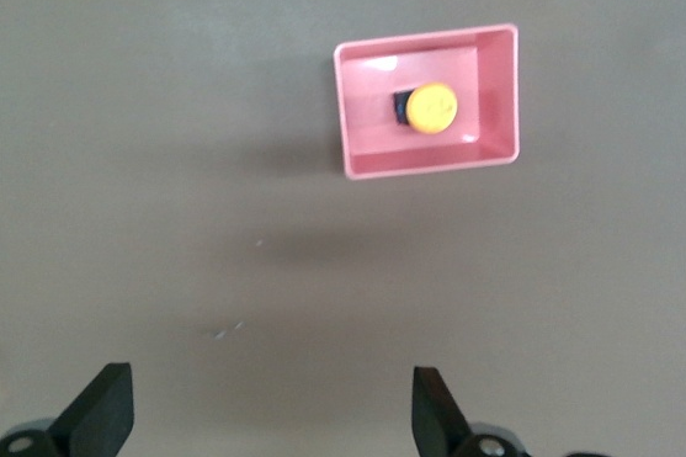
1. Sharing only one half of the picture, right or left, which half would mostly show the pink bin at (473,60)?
right
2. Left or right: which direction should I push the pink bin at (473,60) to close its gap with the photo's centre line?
left
